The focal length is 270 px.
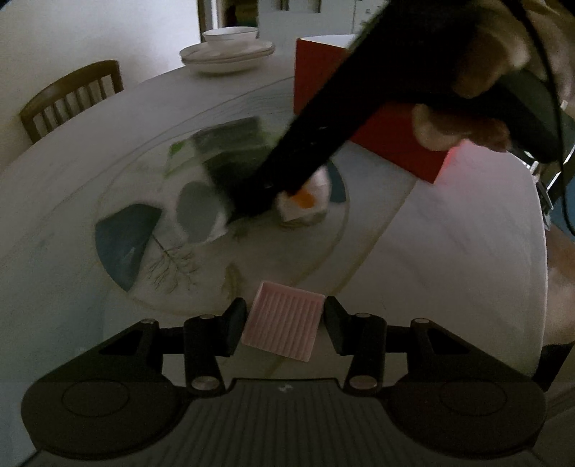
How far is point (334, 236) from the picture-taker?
0.210 meters

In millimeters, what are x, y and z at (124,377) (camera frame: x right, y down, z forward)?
(-43, 36, 55)

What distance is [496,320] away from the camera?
0.165 metres

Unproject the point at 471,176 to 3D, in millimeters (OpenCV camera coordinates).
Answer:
(239, -85, 281)

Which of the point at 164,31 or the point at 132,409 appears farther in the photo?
the point at 164,31

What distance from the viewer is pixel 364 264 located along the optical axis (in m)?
0.195

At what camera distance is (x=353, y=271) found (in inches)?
7.55

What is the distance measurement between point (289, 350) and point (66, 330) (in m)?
0.170

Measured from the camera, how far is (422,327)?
0.086 m

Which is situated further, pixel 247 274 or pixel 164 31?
pixel 164 31

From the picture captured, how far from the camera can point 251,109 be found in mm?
343

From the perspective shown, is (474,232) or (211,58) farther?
(211,58)

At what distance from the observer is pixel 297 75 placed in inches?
11.47

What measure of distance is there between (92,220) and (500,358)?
0.380 metres

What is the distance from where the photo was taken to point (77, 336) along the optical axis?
0.144 m

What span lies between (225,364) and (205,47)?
0.605 meters

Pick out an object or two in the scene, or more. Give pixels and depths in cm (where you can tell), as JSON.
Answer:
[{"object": "wooden chair", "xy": [72, 97]}, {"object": "round table", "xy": [449, 269], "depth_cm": 19.5}, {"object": "red box", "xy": [392, 144], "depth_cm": 27.1}, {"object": "small pink ridged tray", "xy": [282, 323], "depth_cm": 15.4}]

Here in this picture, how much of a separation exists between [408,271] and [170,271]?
180 mm
